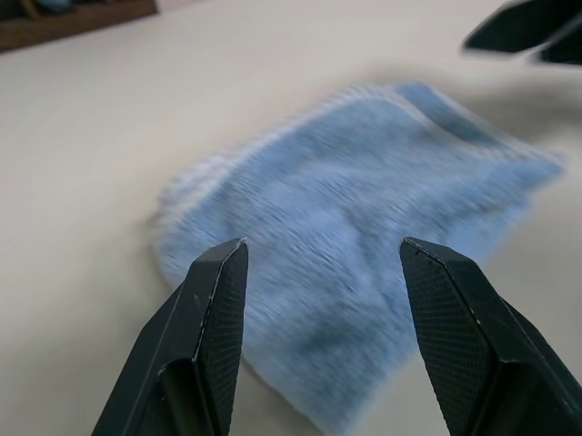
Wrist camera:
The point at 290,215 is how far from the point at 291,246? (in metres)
0.018 metres.

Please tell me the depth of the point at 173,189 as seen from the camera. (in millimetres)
183 millimetres.

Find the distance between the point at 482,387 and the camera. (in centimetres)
6.1 centimetres.

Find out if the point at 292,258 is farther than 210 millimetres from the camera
No.

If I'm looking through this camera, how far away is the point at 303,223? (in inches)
6.1 inches.

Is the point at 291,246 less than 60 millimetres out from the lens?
No.

